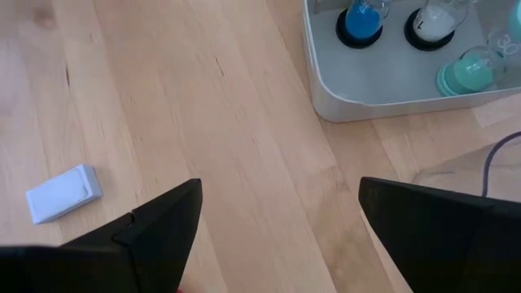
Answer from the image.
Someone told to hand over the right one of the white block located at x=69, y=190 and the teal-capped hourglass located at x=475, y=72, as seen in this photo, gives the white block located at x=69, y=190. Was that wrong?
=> yes
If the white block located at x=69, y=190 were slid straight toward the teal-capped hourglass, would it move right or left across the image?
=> right
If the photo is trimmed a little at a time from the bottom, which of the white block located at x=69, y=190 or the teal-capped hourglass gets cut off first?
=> the white block
